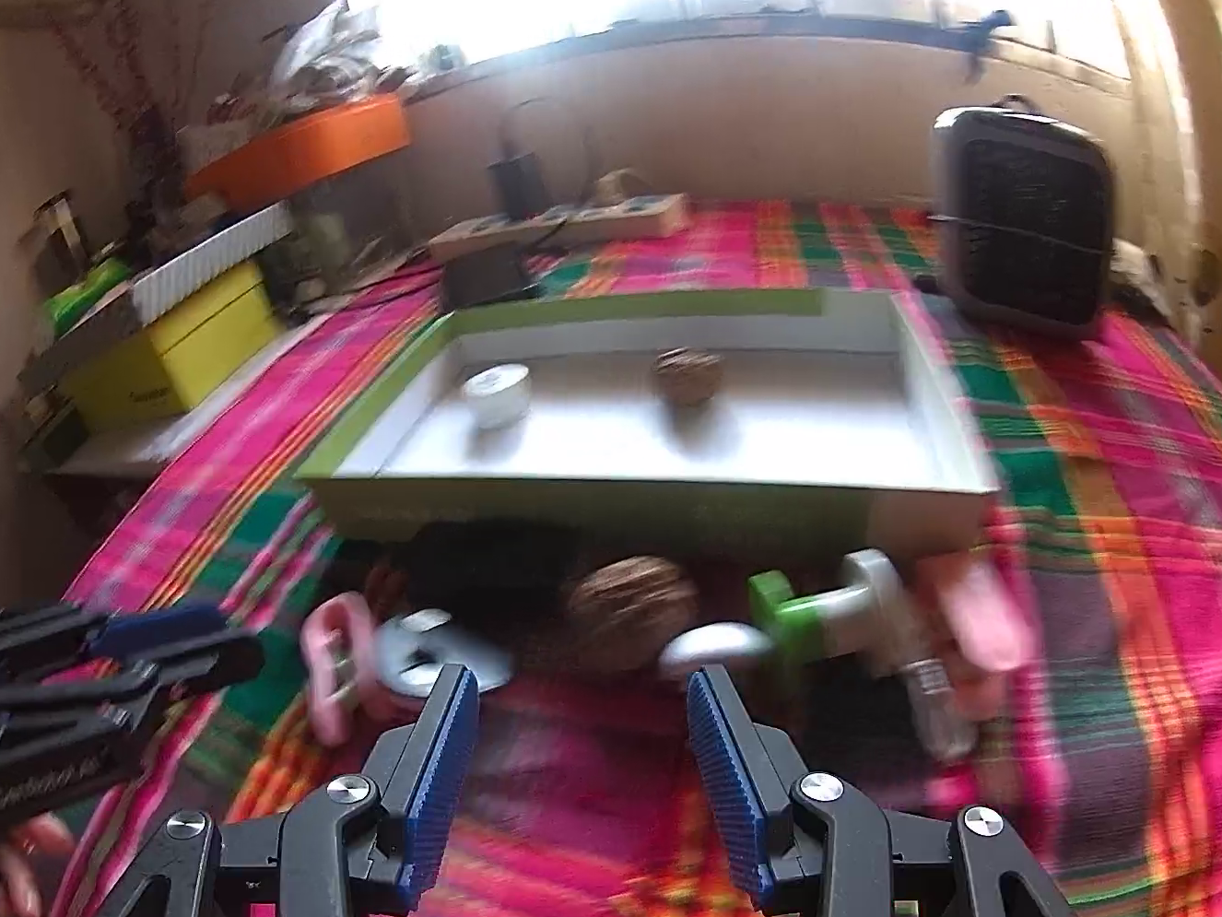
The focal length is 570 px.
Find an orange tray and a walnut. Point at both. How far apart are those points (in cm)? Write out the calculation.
Orange tray: at (333, 141), depth ≈ 44.8 cm
Walnut: at (629, 607), depth ≈ 14.2 cm
Gap in the image plane ≈ 51.1 cm
Depth gap = 44.8 − 14.2 = 30.6 cm
Distance = √(gap in the image plane² + depth gap²) = √(51.1² + 30.6²) = 59.6 cm
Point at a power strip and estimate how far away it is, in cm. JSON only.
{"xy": [640, 216], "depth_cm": 43.3}
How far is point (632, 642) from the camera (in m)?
0.141
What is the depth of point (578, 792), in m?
0.134
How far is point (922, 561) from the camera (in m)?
0.143
